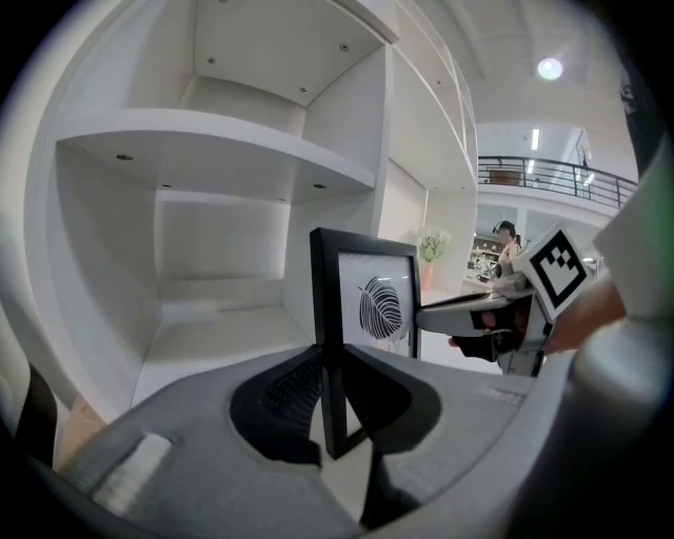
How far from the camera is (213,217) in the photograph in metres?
0.246

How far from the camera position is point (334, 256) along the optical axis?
0.115m

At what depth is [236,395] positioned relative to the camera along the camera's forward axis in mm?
46

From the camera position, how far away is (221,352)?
0.621 feet

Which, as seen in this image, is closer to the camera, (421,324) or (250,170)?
(250,170)

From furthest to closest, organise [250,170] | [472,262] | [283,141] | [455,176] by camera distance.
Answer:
[472,262] → [455,176] → [250,170] → [283,141]

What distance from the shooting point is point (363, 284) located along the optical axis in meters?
0.131

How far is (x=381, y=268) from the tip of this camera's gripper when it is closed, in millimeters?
70

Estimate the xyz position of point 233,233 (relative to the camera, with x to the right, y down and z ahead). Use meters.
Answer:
(-0.196, -0.065, 0.276)

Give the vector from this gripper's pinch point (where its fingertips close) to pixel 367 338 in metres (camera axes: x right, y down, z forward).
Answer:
(0.020, 0.009, 0.019)

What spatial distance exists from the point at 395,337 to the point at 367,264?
81 millimetres

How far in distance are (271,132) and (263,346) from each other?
0.268 meters

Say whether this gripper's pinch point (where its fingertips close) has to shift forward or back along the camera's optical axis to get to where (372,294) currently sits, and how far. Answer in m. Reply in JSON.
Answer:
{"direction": "forward", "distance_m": 0.025}

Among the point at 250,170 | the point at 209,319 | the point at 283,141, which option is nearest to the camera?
the point at 283,141

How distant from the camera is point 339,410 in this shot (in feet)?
0.342

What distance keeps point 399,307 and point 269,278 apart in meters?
0.278

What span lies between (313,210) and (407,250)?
0.158 metres

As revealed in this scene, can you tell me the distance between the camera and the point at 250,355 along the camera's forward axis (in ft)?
0.660

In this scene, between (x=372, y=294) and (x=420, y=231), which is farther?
(x=420, y=231)

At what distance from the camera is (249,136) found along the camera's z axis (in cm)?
7.4

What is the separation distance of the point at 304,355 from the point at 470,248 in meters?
0.802

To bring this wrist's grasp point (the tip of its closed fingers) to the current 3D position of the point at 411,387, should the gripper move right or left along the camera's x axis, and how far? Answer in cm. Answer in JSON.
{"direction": "right", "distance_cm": 2.4}

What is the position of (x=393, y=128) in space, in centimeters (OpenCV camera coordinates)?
(15.7, -36.7, 33.1)

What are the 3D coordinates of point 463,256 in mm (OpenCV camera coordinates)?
(585, -46, 601)

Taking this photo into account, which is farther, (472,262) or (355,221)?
(472,262)

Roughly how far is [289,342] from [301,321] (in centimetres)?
5.0

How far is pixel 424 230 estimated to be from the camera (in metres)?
0.585
